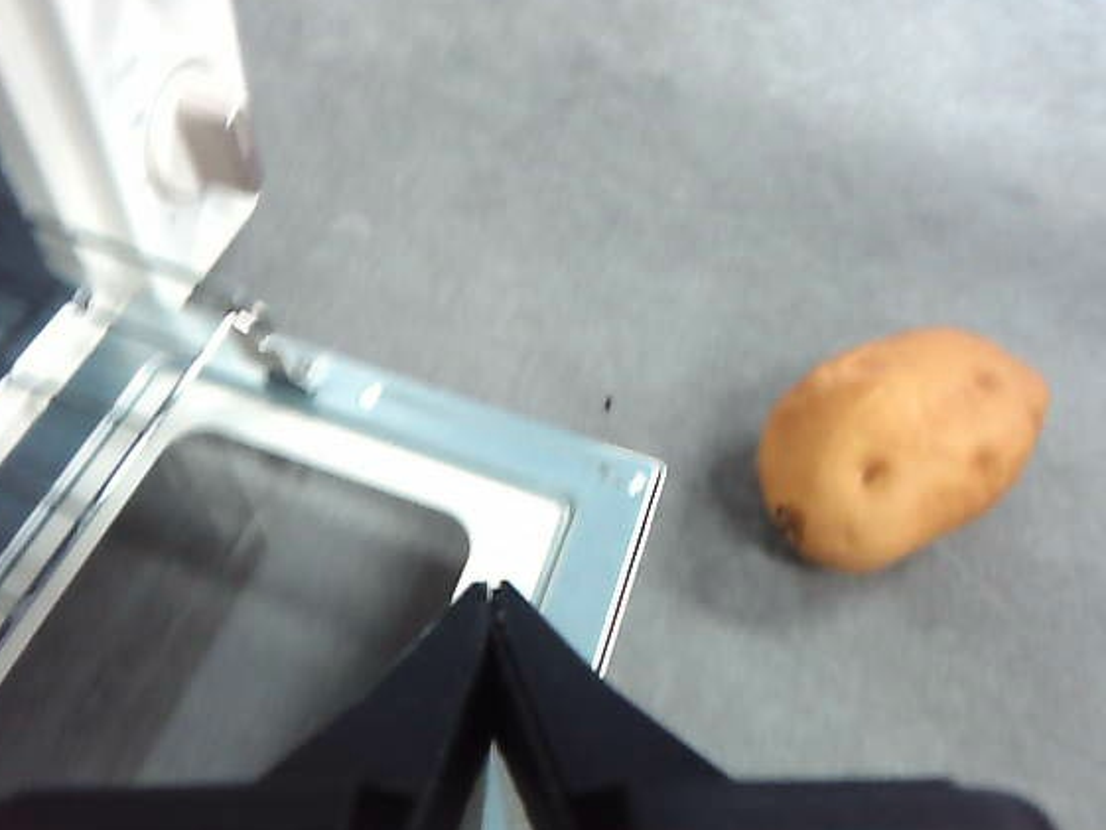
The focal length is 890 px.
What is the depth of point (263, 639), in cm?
25.9
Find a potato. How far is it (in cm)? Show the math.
Location: (911, 430)
Edges: (768, 511), (1032, 368)
Size in pixels = sqrt((1032 - 768)^2 + (511 - 368)^2) = 300 px
Real size: about 8.9 cm
Distance = focal length * real size / size in pixels = 890 * 8.9 / 300 = 26.4 cm
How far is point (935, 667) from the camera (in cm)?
27.0
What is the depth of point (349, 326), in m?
0.322
